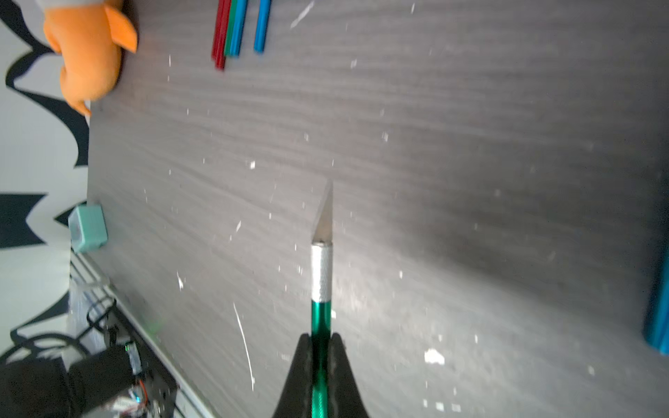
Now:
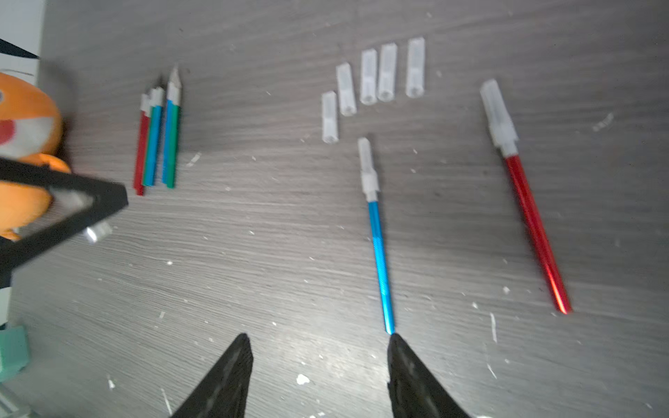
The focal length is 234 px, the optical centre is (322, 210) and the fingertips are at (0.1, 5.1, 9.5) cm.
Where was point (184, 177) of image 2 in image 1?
[283, 44]
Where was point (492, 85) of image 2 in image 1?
out of view
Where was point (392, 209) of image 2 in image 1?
out of view
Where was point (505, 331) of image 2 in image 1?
out of view
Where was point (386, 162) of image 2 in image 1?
out of view
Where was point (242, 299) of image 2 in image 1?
[352, 230]
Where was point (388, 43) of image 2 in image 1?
out of view
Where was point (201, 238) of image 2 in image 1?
[300, 138]
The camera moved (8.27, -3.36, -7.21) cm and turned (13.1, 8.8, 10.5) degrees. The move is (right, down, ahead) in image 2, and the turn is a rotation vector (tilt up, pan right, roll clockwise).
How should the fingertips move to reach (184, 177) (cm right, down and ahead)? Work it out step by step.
In image 1: (283, 44)
Lens distortion: small, but non-square pixels can throw off triangulation
Estimated depth ≈ 27.8 cm
Right of the camera ≈ -16.4 cm
Down from the camera ≈ -3.7 cm
Offset = (right, down, depth) − fingertips = (-16.4, -3.7, 27.8) − (0.1, 5.1, 9.5) = (-16.5, -8.8, 18.3) cm
Is that point where the fingertips would close? no
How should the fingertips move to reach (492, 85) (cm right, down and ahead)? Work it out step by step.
In image 1: out of view, so can't triangulate
Estimated depth ≈ 15.9 cm
Right of the camera ≈ 11.6 cm
Down from the camera ≈ -7.9 cm
Offset = (right, down, depth) − fingertips = (11.6, -7.9, 15.9) − (0.1, 5.1, 9.5) = (11.5, -13.0, 6.4) cm
Is that point where the fingertips would close? no
